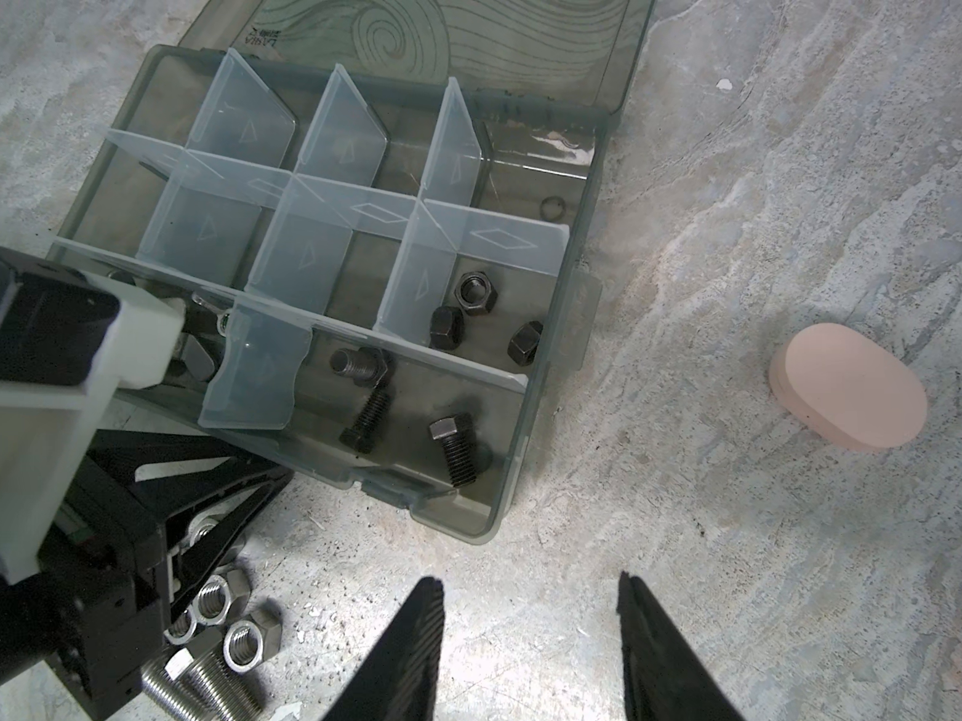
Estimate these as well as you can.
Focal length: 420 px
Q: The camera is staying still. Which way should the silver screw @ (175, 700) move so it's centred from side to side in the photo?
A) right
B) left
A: A
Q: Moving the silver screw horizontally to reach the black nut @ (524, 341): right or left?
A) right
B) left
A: A
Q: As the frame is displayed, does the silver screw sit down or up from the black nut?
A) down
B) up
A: A
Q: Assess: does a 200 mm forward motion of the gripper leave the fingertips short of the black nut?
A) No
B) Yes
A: A
